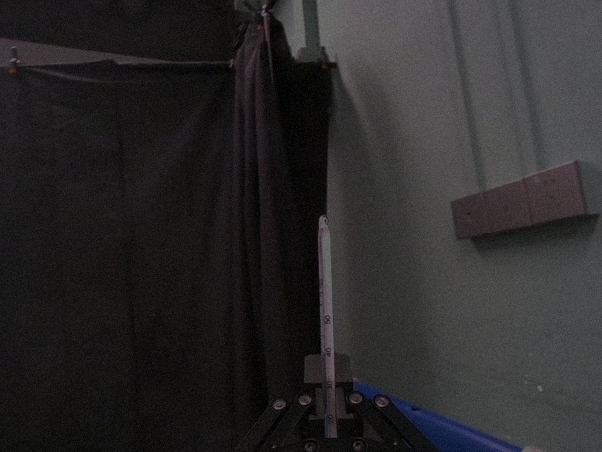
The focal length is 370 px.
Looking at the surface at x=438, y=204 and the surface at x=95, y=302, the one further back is the surface at x=95, y=302.
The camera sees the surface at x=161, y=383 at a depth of 109.3 centimetres.
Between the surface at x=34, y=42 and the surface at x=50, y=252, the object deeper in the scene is the surface at x=34, y=42.
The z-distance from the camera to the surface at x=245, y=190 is 105.0 centimetres.
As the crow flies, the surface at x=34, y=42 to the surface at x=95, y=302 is 251.4 centimetres.
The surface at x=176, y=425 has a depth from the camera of 108.2 centimetres.
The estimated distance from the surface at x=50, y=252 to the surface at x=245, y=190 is 61.5 centimetres.
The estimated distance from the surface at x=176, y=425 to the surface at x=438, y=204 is 96.4 centimetres.
